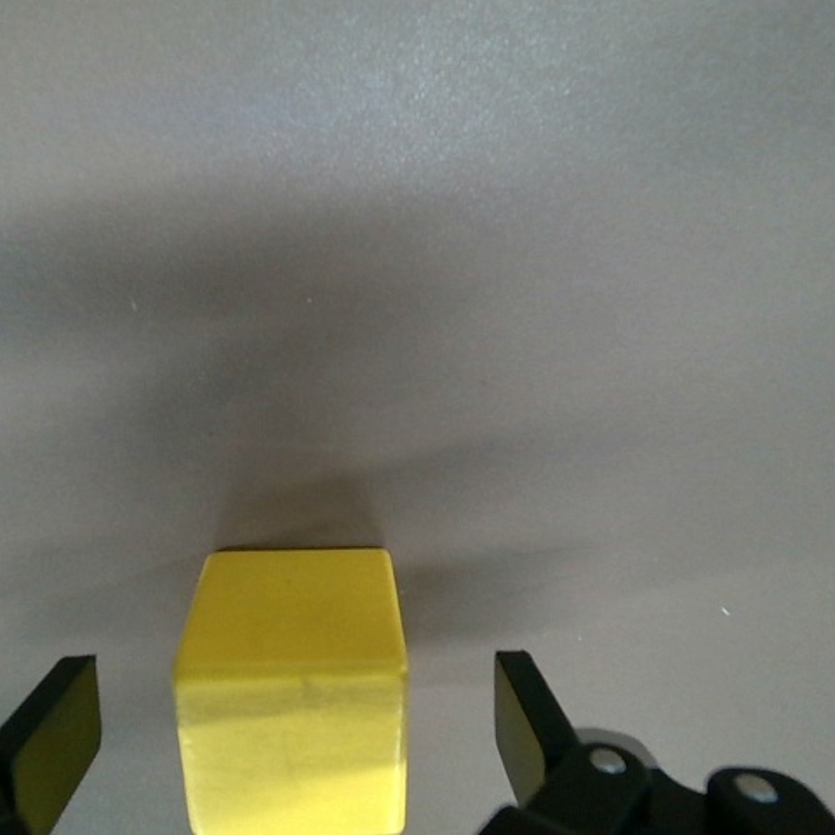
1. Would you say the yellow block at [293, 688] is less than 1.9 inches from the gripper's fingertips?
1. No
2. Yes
2. Yes
